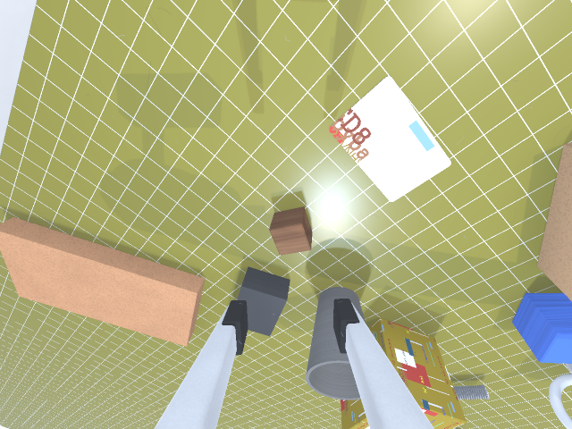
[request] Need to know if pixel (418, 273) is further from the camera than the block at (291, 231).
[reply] yes
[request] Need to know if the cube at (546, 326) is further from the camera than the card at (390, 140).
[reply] yes
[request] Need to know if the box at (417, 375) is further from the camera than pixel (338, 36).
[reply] yes
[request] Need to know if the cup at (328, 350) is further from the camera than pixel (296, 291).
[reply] no
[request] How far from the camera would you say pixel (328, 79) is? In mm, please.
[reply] It's about 184 mm away.
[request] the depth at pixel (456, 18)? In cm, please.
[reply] Depth: 15.8 cm.
